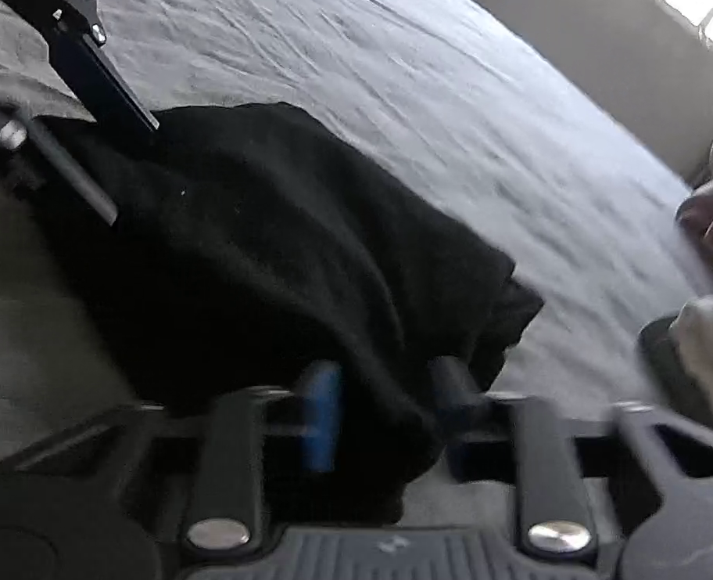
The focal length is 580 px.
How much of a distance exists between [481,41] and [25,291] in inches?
41.80

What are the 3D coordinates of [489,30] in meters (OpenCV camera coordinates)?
(0.318, -0.620, 1.271)

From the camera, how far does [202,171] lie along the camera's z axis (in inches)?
8.13

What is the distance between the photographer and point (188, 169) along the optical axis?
206 millimetres

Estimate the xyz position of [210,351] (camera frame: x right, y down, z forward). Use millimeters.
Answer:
(-41, 18, 161)

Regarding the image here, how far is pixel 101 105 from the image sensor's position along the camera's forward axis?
0.21m

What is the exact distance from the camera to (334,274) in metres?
0.18

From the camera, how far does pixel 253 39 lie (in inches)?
15.90

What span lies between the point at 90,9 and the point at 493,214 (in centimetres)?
31.6

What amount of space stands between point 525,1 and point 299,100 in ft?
8.35

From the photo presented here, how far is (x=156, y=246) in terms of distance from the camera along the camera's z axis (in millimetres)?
169

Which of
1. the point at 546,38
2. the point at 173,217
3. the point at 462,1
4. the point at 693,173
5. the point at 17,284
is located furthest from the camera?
the point at 546,38

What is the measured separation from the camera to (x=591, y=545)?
56 mm

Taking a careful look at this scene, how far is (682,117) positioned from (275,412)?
8.584ft

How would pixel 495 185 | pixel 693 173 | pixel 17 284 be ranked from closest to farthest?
pixel 17 284 → pixel 495 185 → pixel 693 173

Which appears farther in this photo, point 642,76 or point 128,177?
point 642,76

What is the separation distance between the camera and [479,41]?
1.02 metres

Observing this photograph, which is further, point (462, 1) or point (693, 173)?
point (693, 173)

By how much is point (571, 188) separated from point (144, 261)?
0.54 metres

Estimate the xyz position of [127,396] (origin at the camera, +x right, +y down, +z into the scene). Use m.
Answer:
(-0.066, 0.032, 0.156)

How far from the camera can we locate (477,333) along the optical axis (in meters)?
0.20

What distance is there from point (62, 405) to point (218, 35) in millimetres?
313

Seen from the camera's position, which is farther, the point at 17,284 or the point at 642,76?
the point at 642,76
